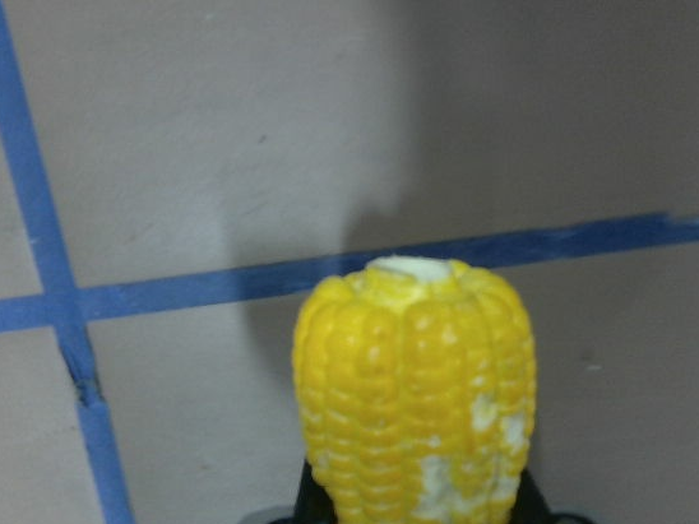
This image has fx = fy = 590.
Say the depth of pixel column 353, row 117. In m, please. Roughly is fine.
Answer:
0.16m
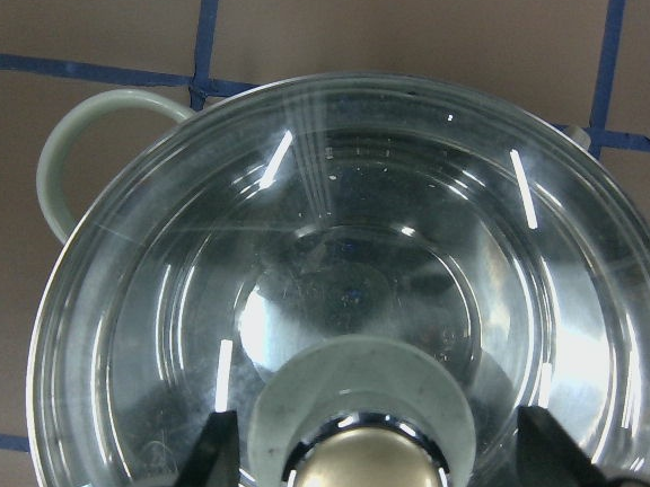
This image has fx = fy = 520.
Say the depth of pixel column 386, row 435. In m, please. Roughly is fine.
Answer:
0.13m
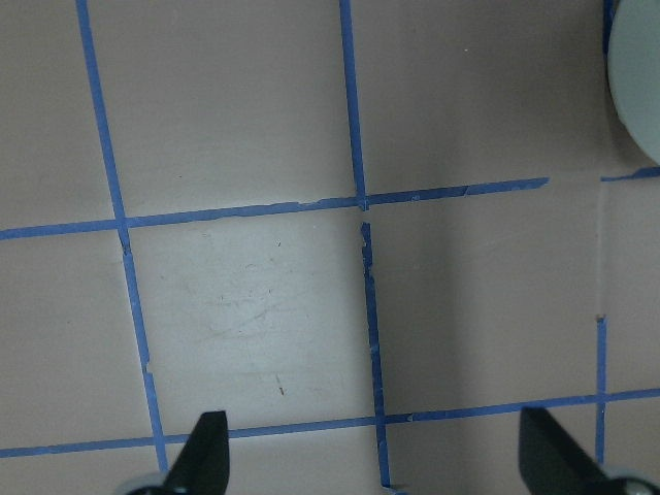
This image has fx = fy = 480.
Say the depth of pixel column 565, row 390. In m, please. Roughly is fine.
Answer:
0.52m
